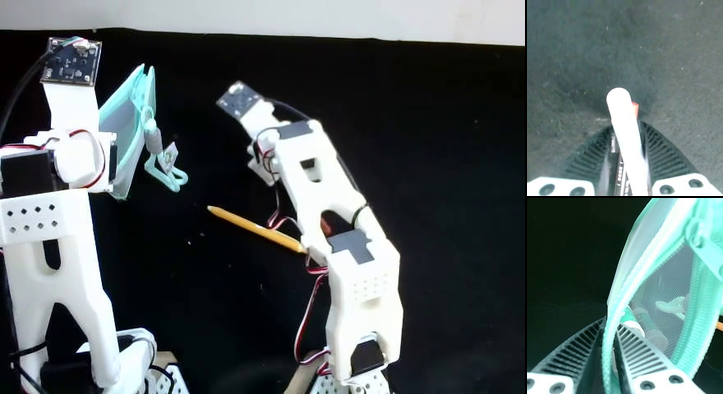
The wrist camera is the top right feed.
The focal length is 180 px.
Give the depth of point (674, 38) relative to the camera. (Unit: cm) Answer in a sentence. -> Judging by eye, point (674, 38) is 15.2 centimeters from the camera.
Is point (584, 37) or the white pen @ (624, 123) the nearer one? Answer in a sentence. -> Looking at point (584, 37) and the white pen @ (624, 123), the camera sits closer to the white pen @ (624, 123).
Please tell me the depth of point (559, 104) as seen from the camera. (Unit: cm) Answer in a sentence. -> The distance between the lens and point (559, 104) is 14.9 centimeters.
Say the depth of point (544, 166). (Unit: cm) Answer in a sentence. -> In this image, the depth of point (544, 166) is roughly 15.3 centimeters.
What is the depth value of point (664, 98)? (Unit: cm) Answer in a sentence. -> Judging by eye, point (664, 98) is 15.7 centimeters from the camera.
